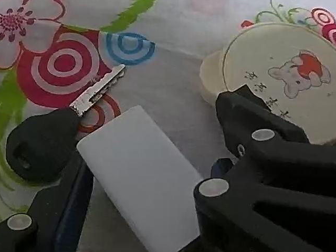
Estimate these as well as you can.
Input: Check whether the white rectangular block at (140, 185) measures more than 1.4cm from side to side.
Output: yep
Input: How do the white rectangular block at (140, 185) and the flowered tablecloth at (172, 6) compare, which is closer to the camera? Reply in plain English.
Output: Comparing how far the white rectangular block at (140, 185) and the flowered tablecloth at (172, 6) are from the camera, the nearer is the white rectangular block.
